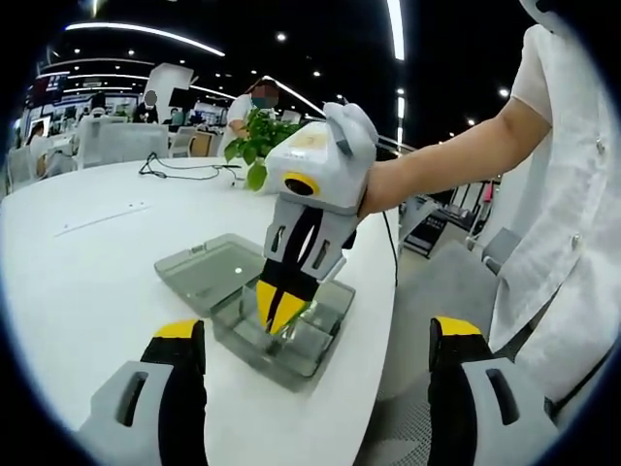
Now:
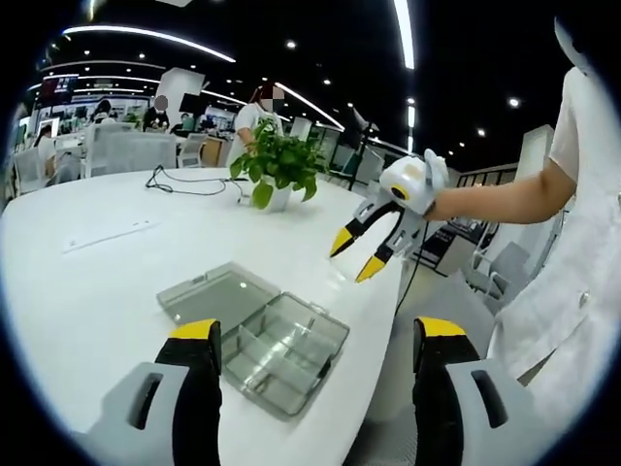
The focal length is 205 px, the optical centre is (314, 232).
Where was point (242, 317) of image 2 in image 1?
[245, 280]
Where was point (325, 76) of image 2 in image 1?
[315, 69]
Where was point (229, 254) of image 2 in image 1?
[227, 230]
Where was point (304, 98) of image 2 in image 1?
[293, 91]
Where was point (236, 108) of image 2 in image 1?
[225, 102]
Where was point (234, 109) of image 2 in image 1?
[223, 103]
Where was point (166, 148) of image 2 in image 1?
[157, 141]
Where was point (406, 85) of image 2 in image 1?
[396, 77]
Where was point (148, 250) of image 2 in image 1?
[145, 228]
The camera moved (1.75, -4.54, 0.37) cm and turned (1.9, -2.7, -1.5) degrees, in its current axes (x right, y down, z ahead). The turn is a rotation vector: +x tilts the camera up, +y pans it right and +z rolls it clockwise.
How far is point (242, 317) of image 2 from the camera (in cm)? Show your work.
In image 1: (245, 280)
Lens distortion: too large to triangulate
Estimated depth ≈ 25.3 cm
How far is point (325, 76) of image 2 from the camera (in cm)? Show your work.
In image 1: (315, 69)
Lens distortion: too large to triangulate
Estimated depth ≈ 345.7 cm
